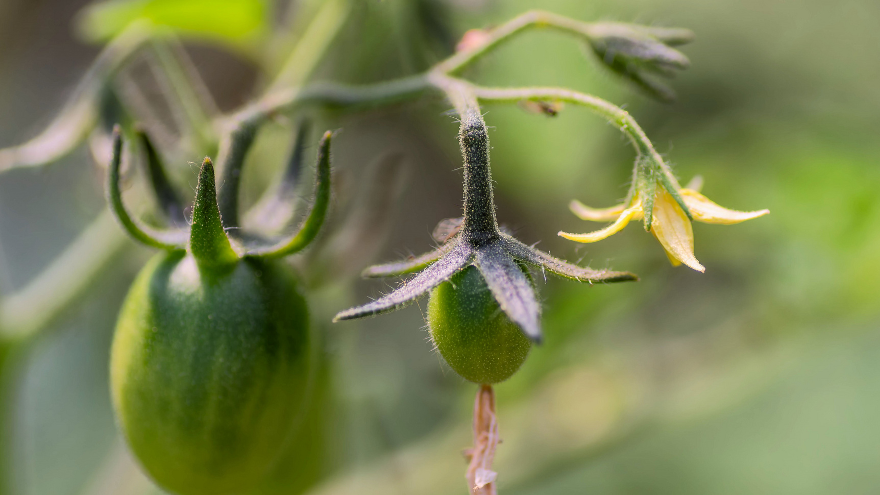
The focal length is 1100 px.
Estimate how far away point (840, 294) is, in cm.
15.6
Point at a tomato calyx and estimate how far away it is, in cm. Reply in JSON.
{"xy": [480, 248], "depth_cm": 9.5}
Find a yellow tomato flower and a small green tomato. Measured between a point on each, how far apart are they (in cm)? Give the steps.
Yellow tomato flower: at (663, 221), depth ~ 9.6 cm
Small green tomato: at (214, 351), depth ~ 10.4 cm
Gap in the image plane ~ 4.2 cm
Depth gap = 10.4 - 9.6 = 0.8 cm
Distance = sqrt(gap in the image plane**2 + depth gap**2) = sqrt(4.2**2 + 0.8**2) = 4.3 cm
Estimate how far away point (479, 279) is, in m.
0.09
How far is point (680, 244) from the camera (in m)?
0.10
